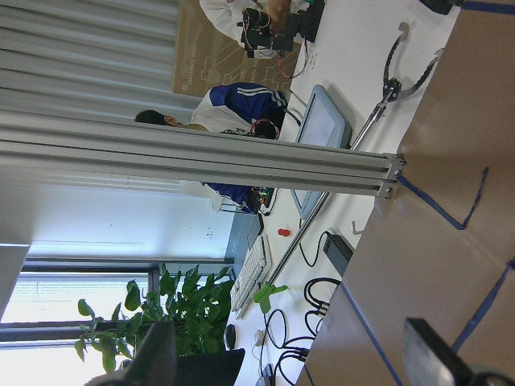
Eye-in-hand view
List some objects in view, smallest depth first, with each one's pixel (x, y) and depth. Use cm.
- silver aluminum extrusion bar: [31, 142], 41.3 cm
- metal reacher grabber tool: [393, 91], 68.3 cm
- black power adapter: [338, 250], 80.5 cm
- tablet with grey frame: [322, 124], 91.4 cm
- white keyboard: [257, 262], 127.9 cm
- black computer mouse: [229, 334], 159.0 cm

